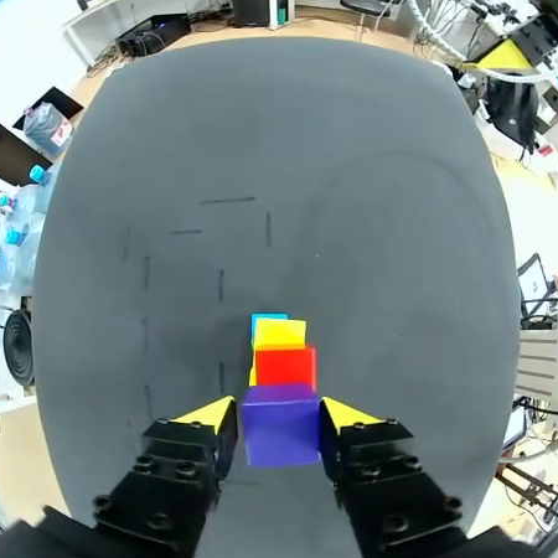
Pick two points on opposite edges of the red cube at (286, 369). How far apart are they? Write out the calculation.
Physical size: about 2.9 cm
Endpoints: (255, 371), (314, 368)
Size in the image = sqrt((314 - 255)^2 + (371 - 368)^2) = 59 px
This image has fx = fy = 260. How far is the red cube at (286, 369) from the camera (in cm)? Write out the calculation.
Depth = focal length * physical size / size in the image = 260 * 2.9 / 59 = 12.8 cm
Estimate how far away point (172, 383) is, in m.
0.242
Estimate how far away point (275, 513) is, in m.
0.227
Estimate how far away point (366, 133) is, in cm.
26.2
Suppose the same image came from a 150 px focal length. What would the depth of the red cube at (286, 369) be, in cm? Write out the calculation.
Depth = focal length * physical size / size in the image = 150 * 2.9 / 59 = 7.4 cm
